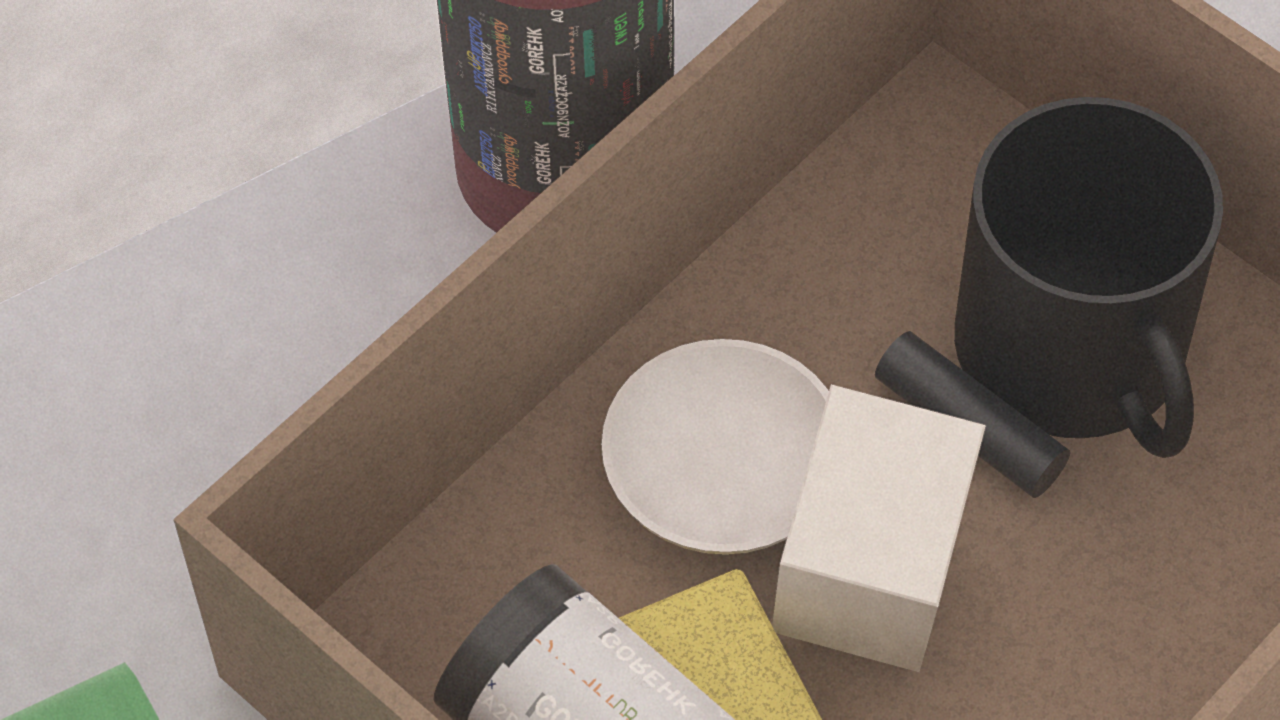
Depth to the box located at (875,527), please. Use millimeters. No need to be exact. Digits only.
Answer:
1069
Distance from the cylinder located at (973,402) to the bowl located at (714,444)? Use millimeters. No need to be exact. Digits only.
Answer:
98
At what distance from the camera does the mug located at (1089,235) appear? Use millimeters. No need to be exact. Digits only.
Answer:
1232
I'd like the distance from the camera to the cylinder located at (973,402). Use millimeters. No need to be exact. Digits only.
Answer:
1180
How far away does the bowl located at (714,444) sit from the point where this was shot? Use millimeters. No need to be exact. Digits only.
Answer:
1193
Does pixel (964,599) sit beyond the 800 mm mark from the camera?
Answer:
yep
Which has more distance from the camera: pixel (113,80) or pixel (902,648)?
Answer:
pixel (113,80)
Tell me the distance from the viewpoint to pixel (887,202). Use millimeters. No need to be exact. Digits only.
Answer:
1253
